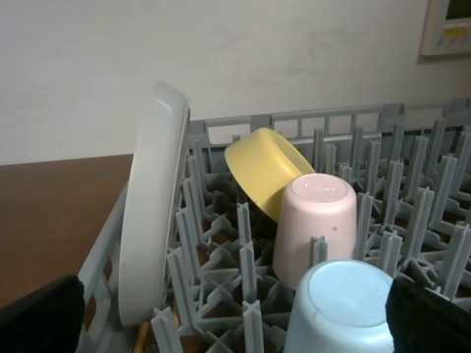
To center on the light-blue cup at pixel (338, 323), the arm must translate right.
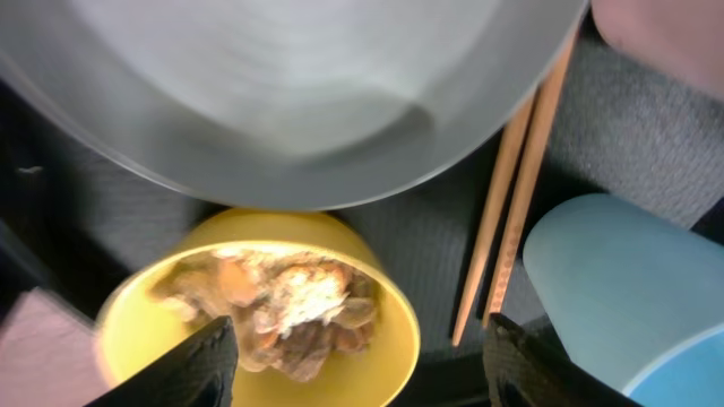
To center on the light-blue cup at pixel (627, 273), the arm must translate right.
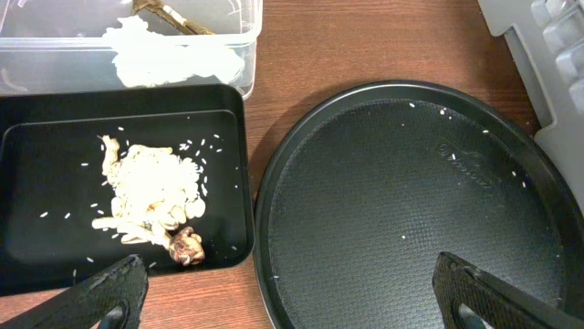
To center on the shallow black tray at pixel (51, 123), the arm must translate left.
